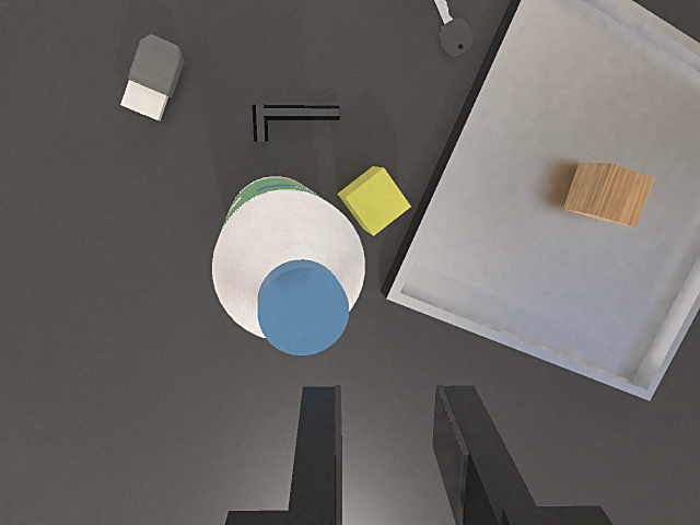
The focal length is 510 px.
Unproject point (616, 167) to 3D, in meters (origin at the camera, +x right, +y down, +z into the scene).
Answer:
(0.188, -0.067, 0.362)

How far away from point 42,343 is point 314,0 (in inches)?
11.75

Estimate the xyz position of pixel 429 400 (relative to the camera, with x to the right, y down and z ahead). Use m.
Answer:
(0.065, 0.113, 0.420)

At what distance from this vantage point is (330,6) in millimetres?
343

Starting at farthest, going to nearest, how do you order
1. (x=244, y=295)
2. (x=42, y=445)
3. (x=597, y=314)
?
(x=597, y=314), (x=42, y=445), (x=244, y=295)

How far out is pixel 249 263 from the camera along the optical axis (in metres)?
0.196

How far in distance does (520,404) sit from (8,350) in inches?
15.47

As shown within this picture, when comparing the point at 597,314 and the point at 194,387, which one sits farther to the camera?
the point at 597,314

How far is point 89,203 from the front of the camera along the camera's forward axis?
13.46 inches

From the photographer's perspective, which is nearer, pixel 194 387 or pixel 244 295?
pixel 244 295

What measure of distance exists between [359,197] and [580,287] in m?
0.208

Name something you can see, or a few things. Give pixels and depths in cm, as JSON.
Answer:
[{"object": "cube", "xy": [608, 193], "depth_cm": 36.5}, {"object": "hex key", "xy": [289, 114], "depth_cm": 34.5}, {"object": "plug", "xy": [153, 77], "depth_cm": 31.6}, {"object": "block", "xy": [374, 199], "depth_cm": 34.3}, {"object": "tray", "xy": [523, 179], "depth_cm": 39.1}, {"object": "bottle", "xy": [294, 288], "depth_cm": 16.5}]

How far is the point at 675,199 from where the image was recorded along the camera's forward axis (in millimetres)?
419

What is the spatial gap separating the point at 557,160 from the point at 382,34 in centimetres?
16.2

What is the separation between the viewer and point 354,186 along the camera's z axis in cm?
35.1

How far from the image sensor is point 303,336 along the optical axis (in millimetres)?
169

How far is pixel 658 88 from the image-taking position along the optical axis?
39.5 centimetres

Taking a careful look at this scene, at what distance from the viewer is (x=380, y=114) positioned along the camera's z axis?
36.4cm
